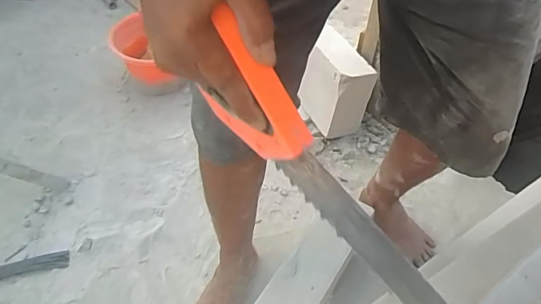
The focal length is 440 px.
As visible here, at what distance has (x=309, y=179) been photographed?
0.351 meters

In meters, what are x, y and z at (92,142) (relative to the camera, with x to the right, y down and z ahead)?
(-0.487, -0.025, 1.237)

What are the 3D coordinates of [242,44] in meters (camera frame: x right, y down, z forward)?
(-0.019, -0.074, 0.308)

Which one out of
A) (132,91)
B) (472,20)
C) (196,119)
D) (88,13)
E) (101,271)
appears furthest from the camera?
(88,13)

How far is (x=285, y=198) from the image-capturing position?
109.7 centimetres

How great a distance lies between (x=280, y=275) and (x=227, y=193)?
210 mm

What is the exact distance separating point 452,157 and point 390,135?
23.03 inches

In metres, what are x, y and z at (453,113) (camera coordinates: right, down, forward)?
(0.246, -0.052, 0.583)

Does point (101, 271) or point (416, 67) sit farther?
point (101, 271)

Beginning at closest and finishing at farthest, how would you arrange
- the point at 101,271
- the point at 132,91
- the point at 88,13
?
the point at 101,271 < the point at 132,91 < the point at 88,13

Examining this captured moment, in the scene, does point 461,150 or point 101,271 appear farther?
point 101,271

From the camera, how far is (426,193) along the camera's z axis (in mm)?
1110

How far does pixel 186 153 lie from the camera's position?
1202 millimetres

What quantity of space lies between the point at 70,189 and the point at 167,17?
3.128 feet

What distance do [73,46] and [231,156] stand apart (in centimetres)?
118.1

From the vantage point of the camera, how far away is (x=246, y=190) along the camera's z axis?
2.434ft

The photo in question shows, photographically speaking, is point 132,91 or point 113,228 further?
point 132,91

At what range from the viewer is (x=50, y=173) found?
1.151 metres

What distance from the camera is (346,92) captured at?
42.69 inches

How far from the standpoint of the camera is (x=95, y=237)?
40.36 inches

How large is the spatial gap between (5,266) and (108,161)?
338 mm

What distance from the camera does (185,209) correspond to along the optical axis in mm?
1078

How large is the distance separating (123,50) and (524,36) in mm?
1094
